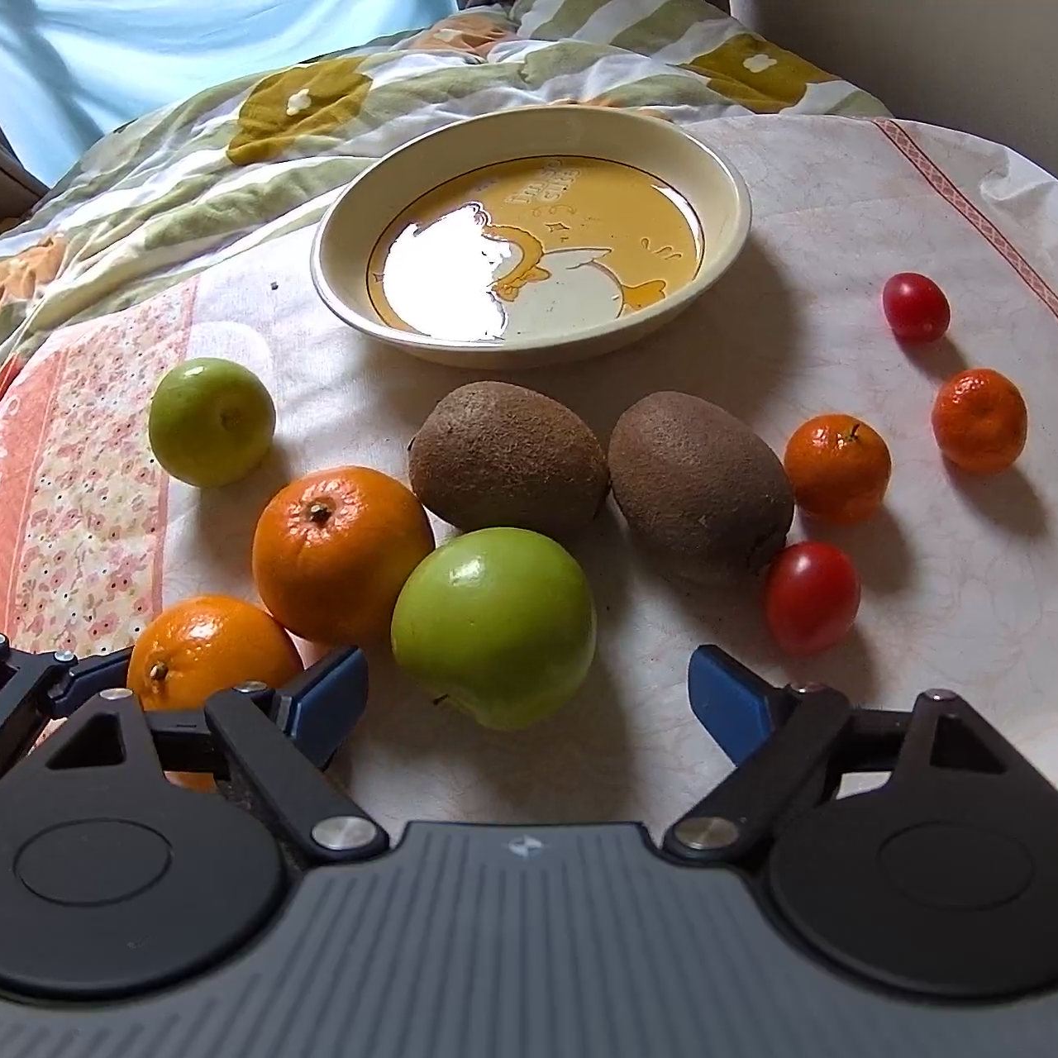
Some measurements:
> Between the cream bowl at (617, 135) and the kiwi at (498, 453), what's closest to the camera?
kiwi
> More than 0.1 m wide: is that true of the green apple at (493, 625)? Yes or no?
no
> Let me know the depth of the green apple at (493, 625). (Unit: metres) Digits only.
0.150
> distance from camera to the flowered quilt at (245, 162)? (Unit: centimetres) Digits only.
76.3
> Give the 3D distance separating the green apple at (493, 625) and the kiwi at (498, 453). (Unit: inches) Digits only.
2.3
